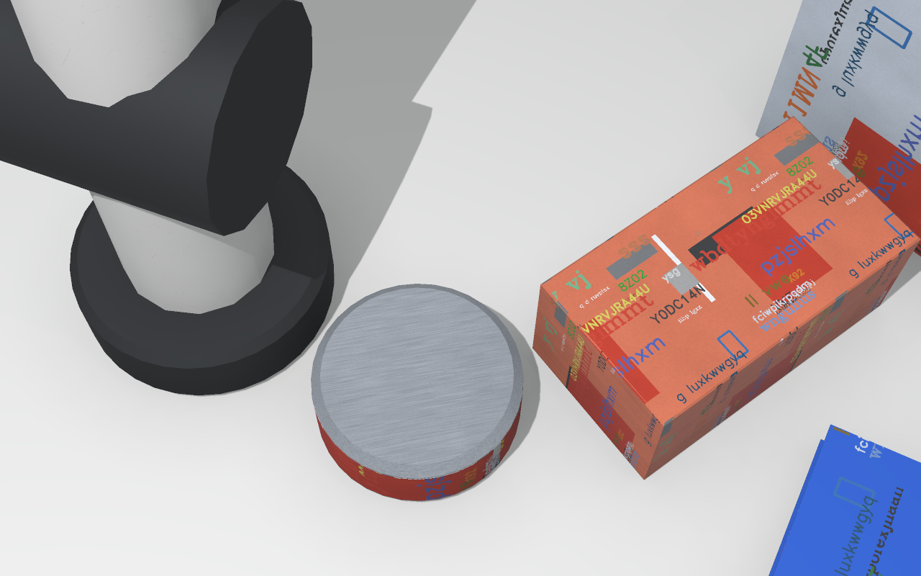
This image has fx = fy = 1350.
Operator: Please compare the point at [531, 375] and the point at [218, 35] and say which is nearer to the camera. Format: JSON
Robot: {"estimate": "point at [218, 35]"}
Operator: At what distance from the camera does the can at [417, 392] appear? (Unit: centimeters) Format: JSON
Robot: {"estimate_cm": 53.2}
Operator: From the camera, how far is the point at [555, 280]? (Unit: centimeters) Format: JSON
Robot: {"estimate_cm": 52.7}
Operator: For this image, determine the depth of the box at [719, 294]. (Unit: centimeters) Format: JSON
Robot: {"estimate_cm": 52.5}
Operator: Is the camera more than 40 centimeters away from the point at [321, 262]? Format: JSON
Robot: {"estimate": true}
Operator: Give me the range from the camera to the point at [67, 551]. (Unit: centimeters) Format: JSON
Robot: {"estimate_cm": 53.7}
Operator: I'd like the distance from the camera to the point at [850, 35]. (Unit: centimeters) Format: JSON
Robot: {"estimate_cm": 54.0}
